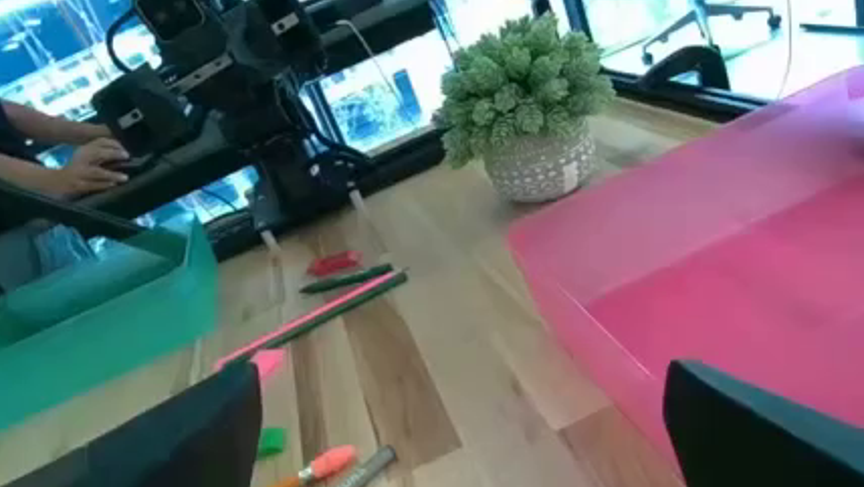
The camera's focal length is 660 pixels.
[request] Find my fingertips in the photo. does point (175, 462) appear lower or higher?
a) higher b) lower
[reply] b
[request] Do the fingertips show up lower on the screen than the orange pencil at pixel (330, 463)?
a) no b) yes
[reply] a
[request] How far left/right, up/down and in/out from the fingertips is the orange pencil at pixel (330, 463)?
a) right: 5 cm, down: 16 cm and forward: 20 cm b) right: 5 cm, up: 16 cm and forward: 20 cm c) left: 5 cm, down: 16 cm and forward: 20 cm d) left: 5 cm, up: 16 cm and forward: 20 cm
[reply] c
